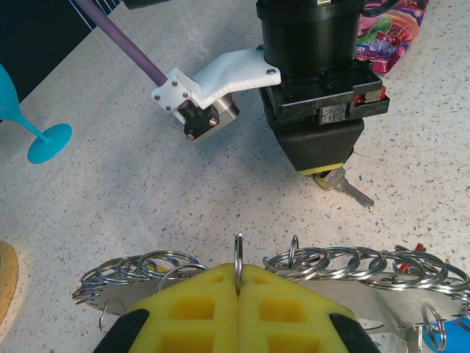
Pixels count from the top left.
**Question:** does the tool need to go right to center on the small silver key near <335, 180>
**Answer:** yes

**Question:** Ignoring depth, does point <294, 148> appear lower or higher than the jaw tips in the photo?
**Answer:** Point <294, 148> is higher in the photo.

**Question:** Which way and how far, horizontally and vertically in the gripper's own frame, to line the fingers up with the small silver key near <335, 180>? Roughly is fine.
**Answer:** Move the gripper 0.08 meters to the right and 0.04 meters down.

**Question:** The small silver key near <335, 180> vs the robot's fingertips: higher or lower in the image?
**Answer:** The small silver key near <335, 180> is higher in the image.

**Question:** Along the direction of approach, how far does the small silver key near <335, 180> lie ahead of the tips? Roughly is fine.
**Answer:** Estimated 0.14 meters.

